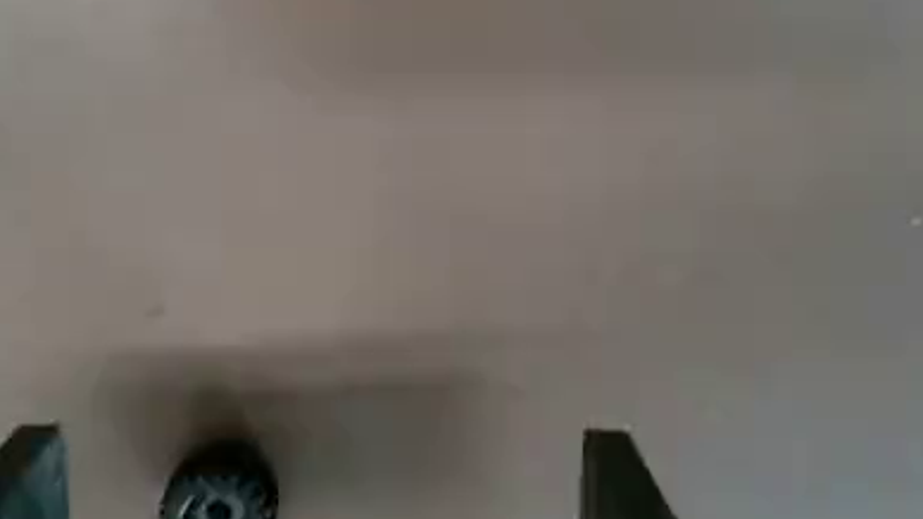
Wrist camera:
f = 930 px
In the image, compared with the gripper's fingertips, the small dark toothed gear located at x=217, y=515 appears lower.
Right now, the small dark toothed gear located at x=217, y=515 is 0.036 m from the gripper tips.
